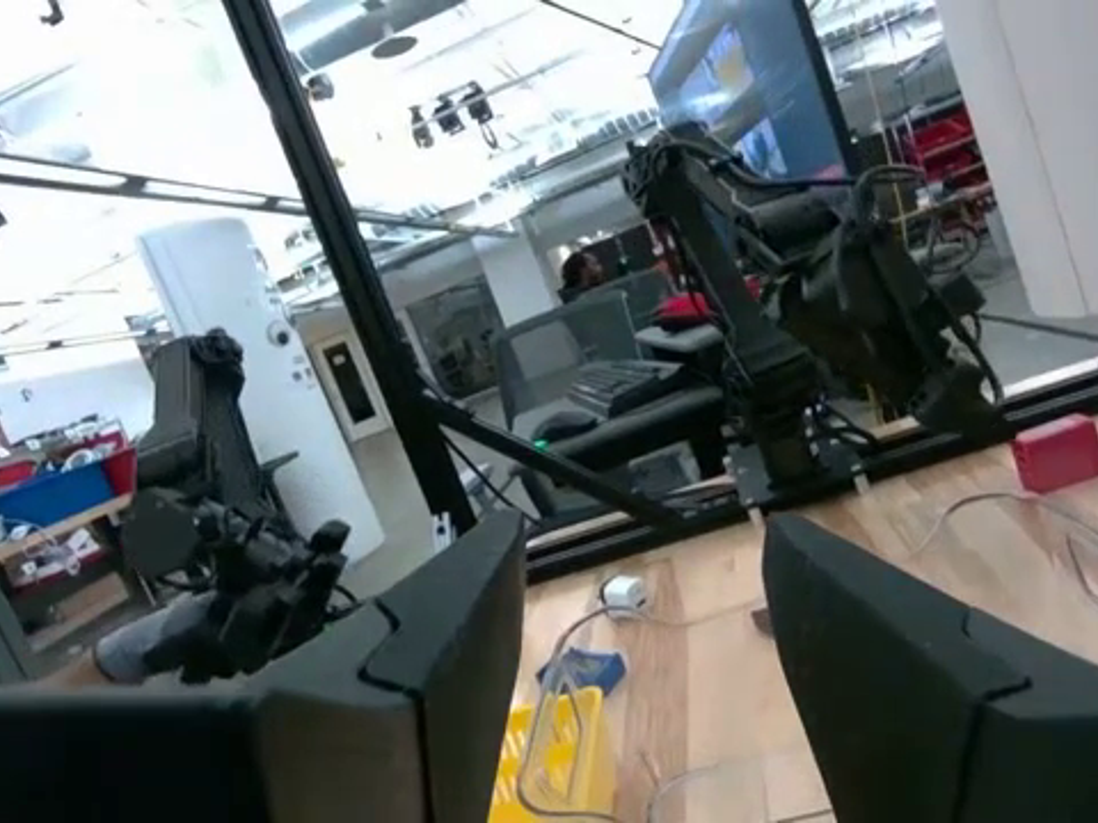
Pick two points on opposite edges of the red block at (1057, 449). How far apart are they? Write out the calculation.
Real size ≈ 5.0 cm
Edge pixels: (1049, 424), (1068, 483)
Size in pixels = sqrt((1068 - 1049)^2 + (483 - 424)^2) = 62 px
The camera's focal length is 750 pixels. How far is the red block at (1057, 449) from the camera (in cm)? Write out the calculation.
Depth = focal length * real size / size in pixels = 750 * 5.0 / 62 = 60.5 cm
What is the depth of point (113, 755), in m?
0.036
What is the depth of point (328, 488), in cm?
453.4
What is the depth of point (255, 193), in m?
4.435
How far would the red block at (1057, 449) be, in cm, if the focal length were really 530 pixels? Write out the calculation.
Depth = focal length * real size / size in pixels = 530 * 5.0 / 62 = 42.7 cm
